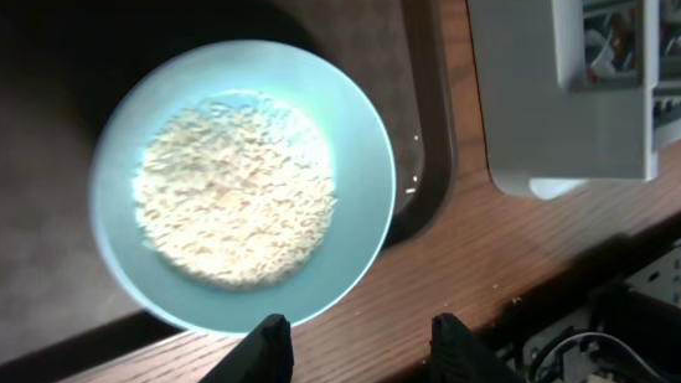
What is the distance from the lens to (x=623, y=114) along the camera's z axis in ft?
0.600

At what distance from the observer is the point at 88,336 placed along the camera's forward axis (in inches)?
7.39

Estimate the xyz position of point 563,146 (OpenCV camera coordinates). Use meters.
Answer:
(0.123, -0.025, 0.216)

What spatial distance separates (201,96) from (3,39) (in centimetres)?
7.3

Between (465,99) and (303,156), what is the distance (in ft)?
0.385

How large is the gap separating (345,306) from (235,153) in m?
0.116

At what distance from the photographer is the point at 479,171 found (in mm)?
270

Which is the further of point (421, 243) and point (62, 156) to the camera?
point (421, 243)

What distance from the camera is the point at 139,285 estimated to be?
0.161 metres

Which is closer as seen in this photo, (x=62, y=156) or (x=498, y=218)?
(x=62, y=156)

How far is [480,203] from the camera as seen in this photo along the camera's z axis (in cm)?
27.6

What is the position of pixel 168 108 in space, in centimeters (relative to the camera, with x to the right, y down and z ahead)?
(-7.3, -3.5, 17.4)

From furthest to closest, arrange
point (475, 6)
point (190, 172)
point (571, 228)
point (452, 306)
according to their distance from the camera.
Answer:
point (571, 228) → point (452, 306) → point (475, 6) → point (190, 172)

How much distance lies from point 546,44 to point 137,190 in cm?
21.2

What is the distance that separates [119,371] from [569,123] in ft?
0.858

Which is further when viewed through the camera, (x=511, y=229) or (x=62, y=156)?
(x=511, y=229)

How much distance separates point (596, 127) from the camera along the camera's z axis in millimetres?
197

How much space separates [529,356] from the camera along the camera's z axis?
11.42 inches

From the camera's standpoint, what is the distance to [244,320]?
0.184 meters

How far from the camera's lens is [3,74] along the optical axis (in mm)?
161

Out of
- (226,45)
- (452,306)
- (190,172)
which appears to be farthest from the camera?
(452,306)

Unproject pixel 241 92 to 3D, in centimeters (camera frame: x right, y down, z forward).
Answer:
(-4.6, -4.7, 19.2)

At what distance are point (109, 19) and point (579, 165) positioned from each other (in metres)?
0.236
